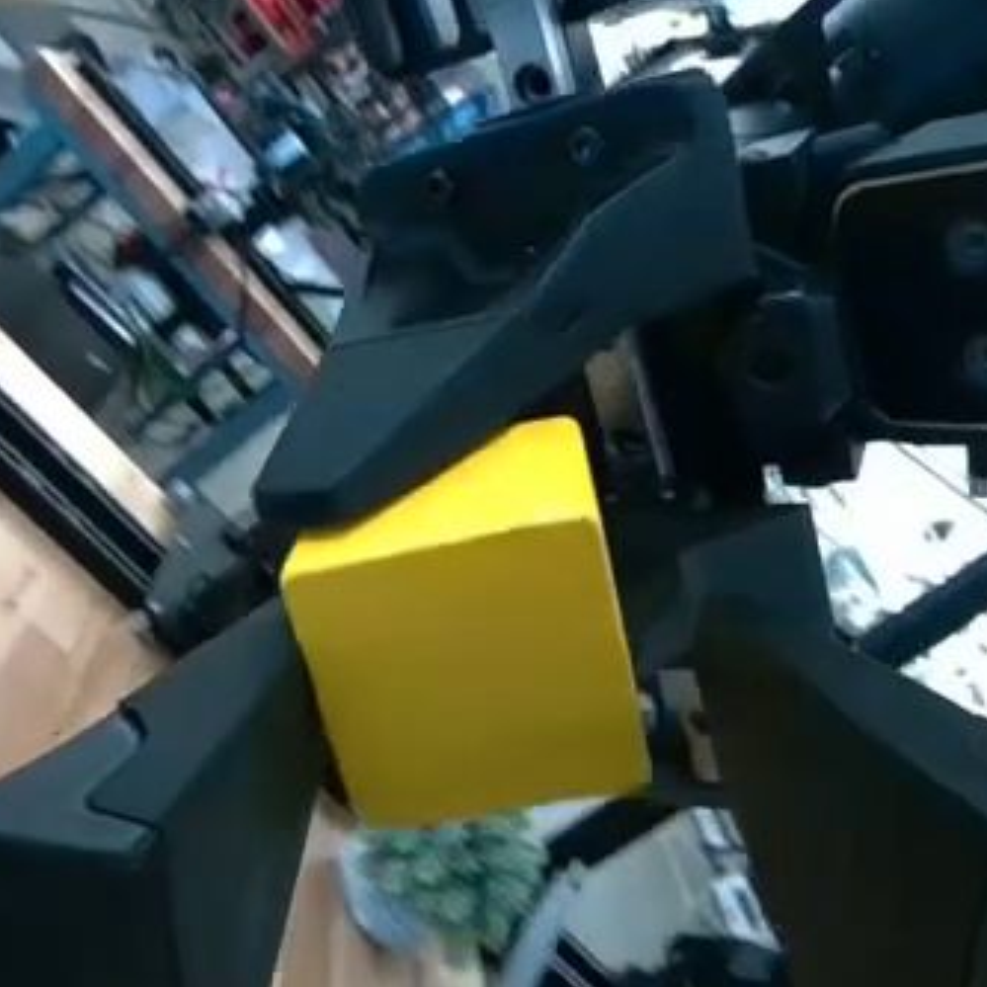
In gripper coordinates, the offset from the fingertips to the yellow block seen at (454, 620) is 1 cm left, 1 cm up and 1 cm back.
